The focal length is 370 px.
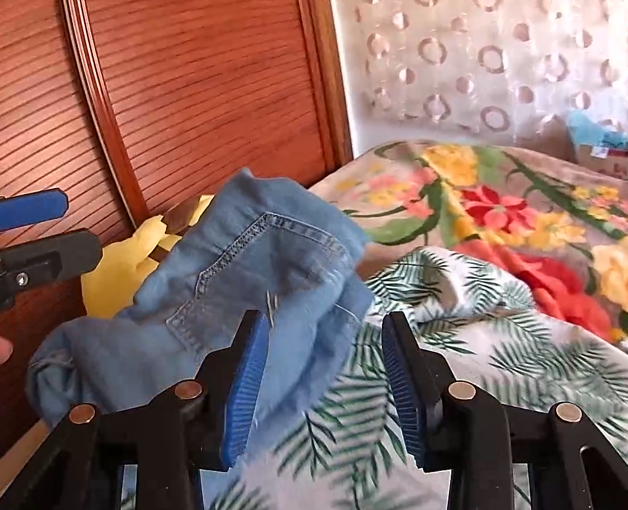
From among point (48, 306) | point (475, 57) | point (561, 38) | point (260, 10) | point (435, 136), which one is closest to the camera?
point (48, 306)

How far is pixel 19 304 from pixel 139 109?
0.448 m

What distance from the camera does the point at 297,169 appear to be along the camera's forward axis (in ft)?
3.522

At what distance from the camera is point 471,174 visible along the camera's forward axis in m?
0.978

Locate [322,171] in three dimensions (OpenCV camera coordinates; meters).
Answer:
(0.029, -0.273, 1.181)

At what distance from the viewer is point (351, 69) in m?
1.955

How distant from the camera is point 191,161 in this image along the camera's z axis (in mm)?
780

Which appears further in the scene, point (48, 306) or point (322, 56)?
point (322, 56)

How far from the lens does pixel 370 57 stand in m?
1.839

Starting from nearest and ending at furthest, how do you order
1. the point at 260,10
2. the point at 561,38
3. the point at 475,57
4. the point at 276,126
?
1. the point at 260,10
2. the point at 276,126
3. the point at 561,38
4. the point at 475,57

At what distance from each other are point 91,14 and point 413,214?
2.641 feet

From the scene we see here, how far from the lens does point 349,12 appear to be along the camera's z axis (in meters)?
1.724

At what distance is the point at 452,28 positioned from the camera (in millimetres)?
1484

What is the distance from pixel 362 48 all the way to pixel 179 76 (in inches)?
59.06

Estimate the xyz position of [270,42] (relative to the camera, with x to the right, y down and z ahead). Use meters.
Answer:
(-0.121, -0.560, 0.857)

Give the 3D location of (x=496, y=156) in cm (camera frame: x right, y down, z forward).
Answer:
(57.3, -30.4, 102.2)

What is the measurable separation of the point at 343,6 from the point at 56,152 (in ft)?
5.945

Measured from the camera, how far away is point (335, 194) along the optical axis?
938 mm

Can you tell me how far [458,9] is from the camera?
55.22 inches

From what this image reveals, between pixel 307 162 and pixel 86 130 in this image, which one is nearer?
pixel 86 130

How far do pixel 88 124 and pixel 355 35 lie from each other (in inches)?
67.49

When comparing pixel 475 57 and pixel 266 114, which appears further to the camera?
pixel 475 57

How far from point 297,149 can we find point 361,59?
1183 millimetres
